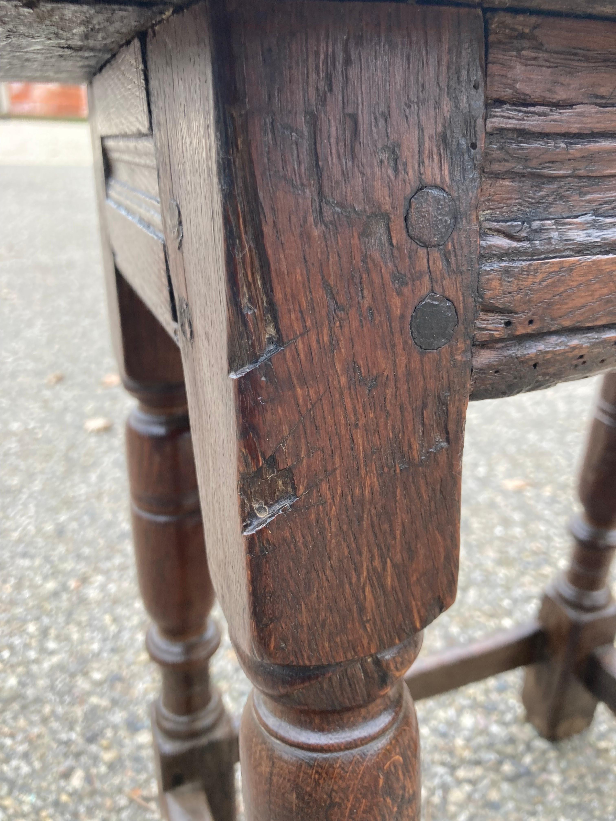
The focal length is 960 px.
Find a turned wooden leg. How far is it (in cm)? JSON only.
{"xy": [169, 546], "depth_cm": 47.6}
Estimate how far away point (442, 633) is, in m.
0.71
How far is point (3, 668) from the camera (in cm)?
66.8
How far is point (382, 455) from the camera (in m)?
0.28
